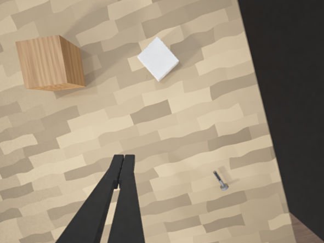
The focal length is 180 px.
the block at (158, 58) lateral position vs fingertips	Right 2.9 centimeters.
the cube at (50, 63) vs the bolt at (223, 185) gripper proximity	The cube.
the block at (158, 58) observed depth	19.3 centimeters.
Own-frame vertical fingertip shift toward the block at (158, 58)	Up.
